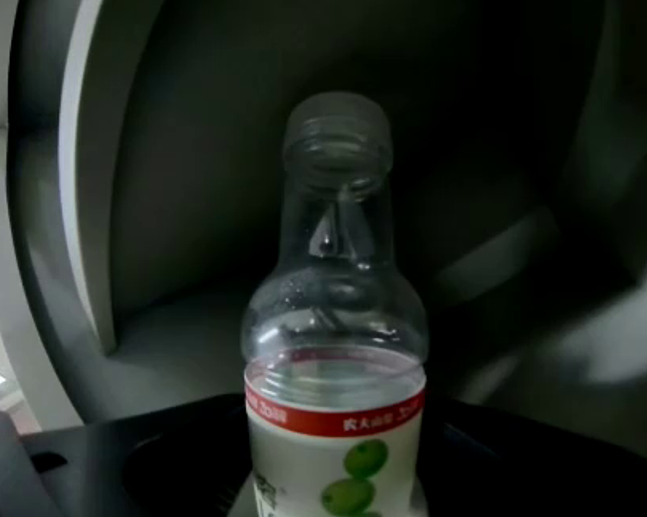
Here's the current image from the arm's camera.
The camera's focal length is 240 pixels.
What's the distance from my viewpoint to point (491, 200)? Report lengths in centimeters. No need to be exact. 27
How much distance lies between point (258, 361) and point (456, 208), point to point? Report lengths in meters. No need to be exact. 0.32
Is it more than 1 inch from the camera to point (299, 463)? yes
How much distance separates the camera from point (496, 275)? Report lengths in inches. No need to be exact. 11
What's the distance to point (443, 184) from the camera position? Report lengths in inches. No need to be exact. 12
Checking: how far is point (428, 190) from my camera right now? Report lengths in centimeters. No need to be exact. 31
